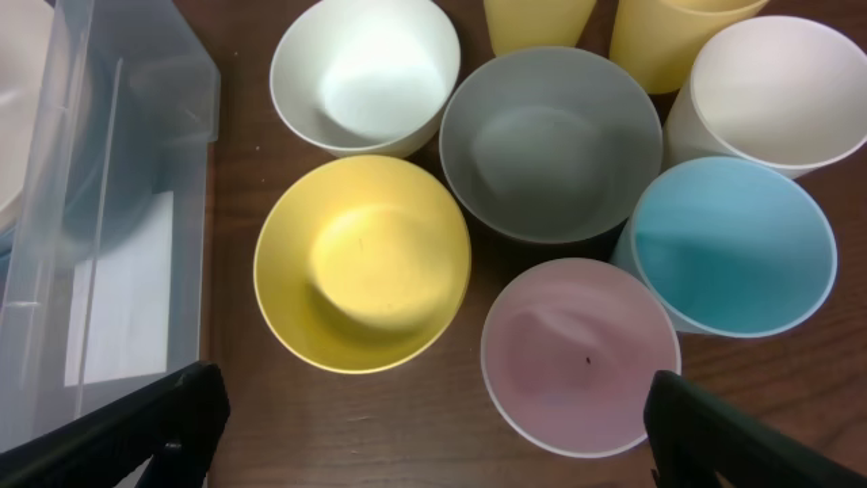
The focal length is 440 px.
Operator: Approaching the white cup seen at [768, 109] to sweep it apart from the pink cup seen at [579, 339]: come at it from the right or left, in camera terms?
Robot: Left
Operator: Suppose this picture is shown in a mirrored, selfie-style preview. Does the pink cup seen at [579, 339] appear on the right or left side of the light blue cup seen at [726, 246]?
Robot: Right
